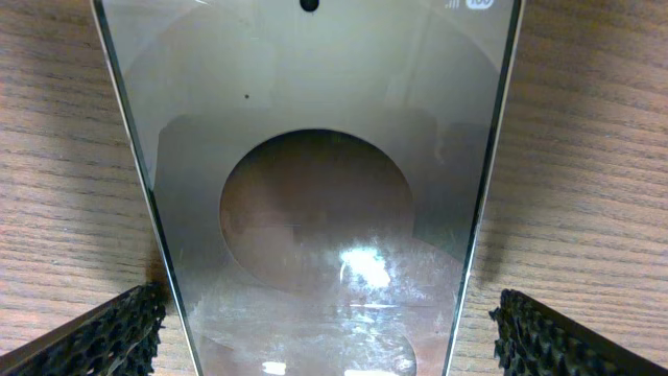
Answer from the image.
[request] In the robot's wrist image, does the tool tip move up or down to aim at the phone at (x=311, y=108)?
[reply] Up.
